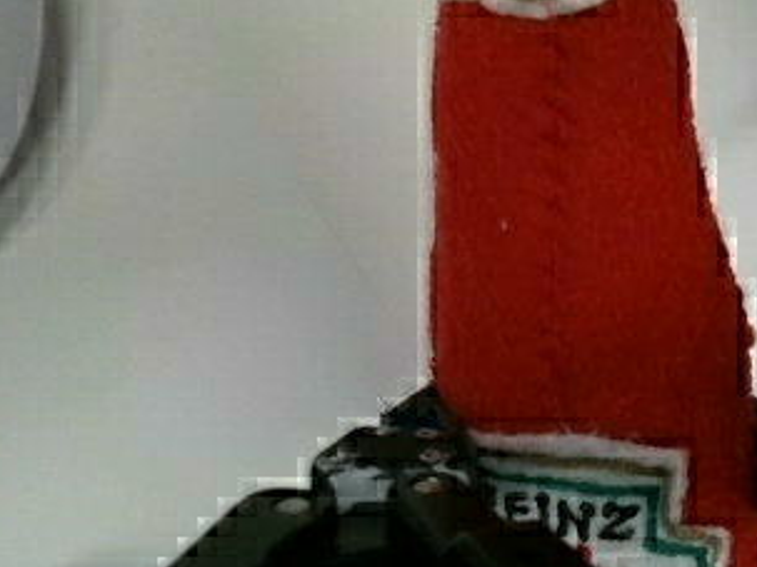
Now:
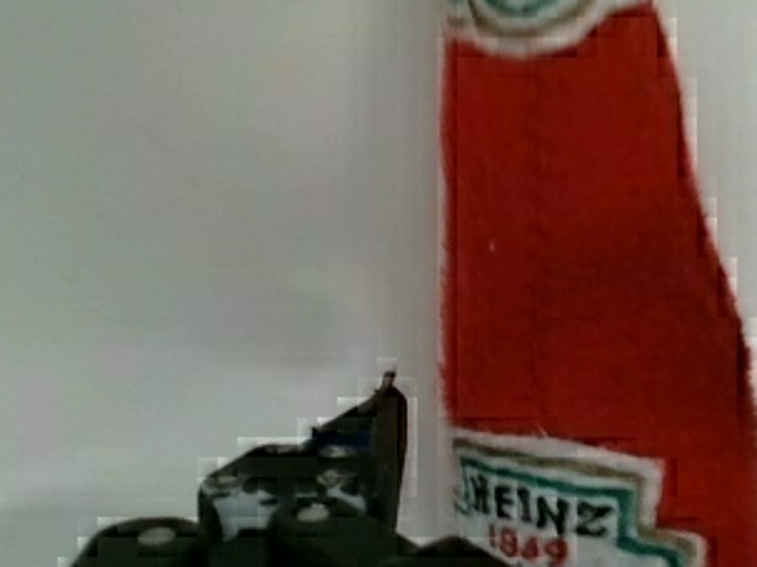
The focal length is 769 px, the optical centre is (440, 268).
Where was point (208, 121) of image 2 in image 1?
hidden
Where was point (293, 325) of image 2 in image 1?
hidden
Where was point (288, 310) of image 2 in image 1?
hidden
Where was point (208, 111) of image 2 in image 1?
hidden
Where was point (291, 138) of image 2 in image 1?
hidden
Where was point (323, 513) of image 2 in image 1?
on the gripper
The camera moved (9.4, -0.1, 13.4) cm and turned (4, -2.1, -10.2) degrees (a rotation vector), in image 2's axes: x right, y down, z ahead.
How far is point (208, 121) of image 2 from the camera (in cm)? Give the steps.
Same point in image 1: hidden, so can't triangulate
Estimated depth: about 19.6 cm
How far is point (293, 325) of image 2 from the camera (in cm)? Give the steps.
Same point in image 1: hidden, so can't triangulate
Estimated depth: about 19.8 cm
